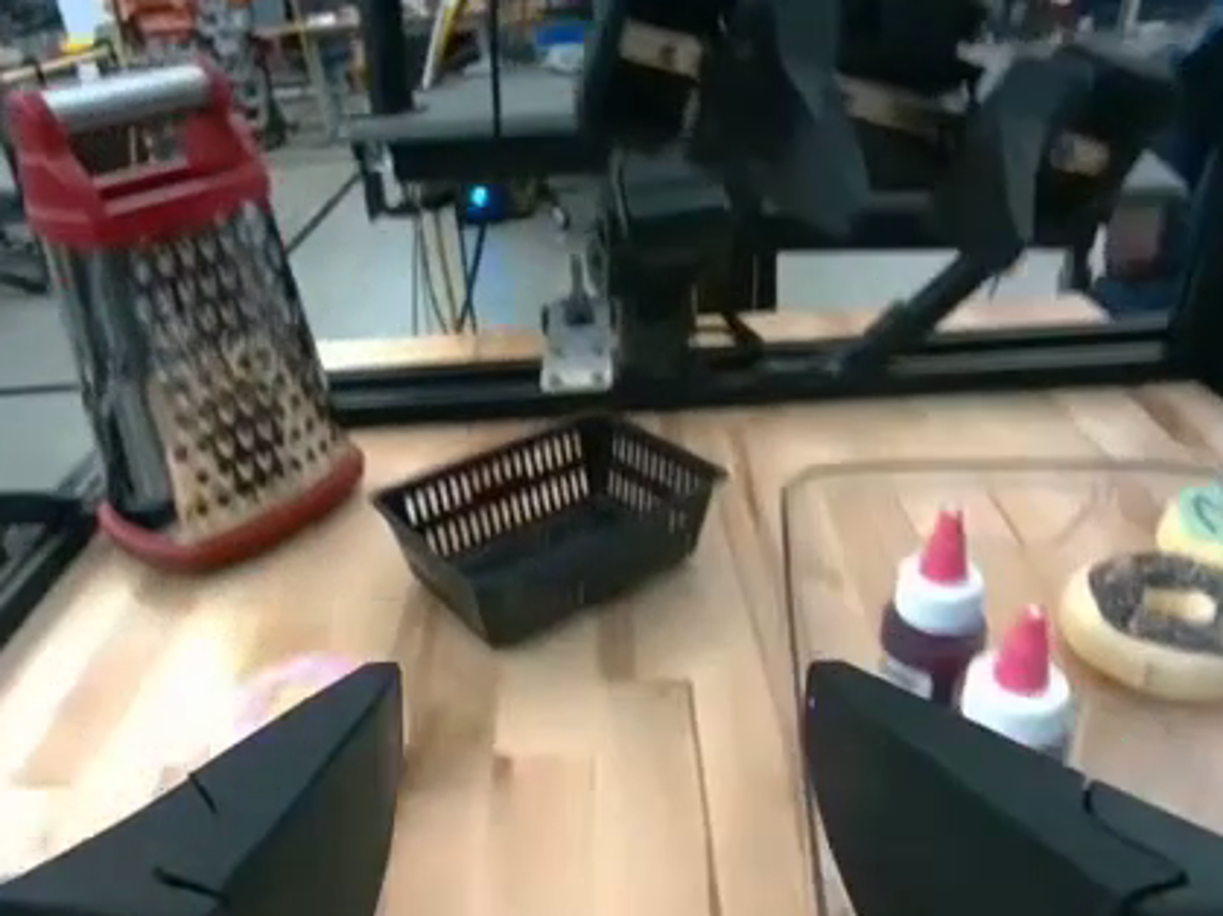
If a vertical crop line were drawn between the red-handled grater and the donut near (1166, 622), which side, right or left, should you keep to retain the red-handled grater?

left

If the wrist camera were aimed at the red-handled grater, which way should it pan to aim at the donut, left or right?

right

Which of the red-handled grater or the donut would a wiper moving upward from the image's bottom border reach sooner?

the donut

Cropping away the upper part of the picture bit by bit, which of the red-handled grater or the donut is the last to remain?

the donut

